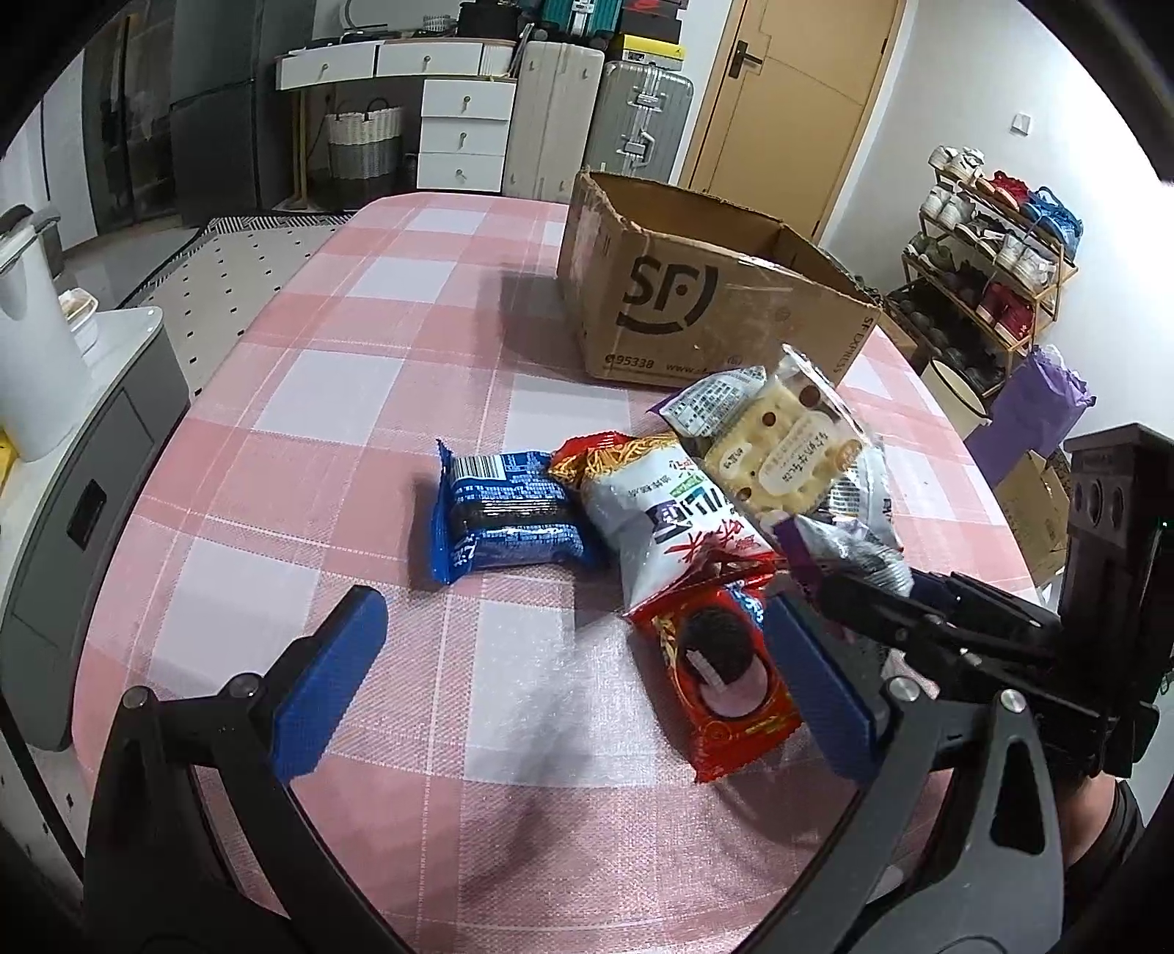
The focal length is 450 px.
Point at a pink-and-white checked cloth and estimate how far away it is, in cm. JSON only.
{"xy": [503, 787], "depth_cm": 15.5}
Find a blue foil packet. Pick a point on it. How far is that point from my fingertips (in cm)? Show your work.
Where the fingertips would meet: at (573, 580), depth ≈ 13.1 cm
Blue foil packet: at (499, 511), depth ≈ 21.1 cm
Ahead = object depth − fingertip depth = 21.1 − 13.1 = 8.0 cm
Right of the fingertips ≈ -3.5 cm
Down from the fingertips ≈ -1.2 cm
Total distance = √(ahead² + right² + down²) = √(8.0² + (-3.5)² + (-1.2)²) = 8.8 cm
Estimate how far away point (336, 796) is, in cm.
13.3
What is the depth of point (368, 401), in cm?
28.4
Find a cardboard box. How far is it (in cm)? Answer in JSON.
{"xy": [679, 286], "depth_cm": 27.7}
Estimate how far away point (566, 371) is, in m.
0.344
